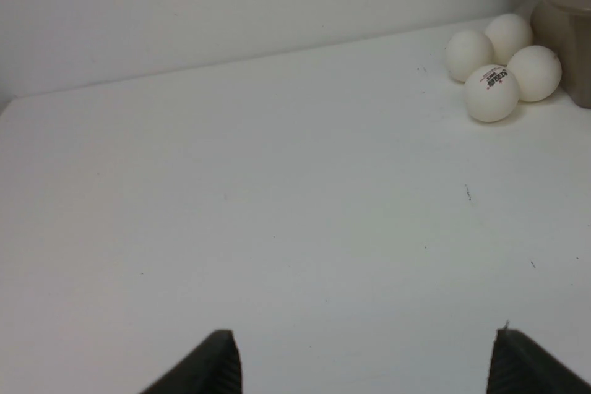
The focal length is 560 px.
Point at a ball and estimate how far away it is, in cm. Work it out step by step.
Location: (492, 85)
Endpoints: (483, 66), (499, 119)
Span in pixels = √((499 − 483)² + (119 − 66)²) = 55 px
Physical span ≈ 4.0 cm
Depth = focal length × physical span ÷ span in pixels = 560 × 4.0 ÷ 55 = 40.7 cm
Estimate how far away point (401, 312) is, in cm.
29.9
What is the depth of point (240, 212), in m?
0.381
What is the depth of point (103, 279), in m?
0.349
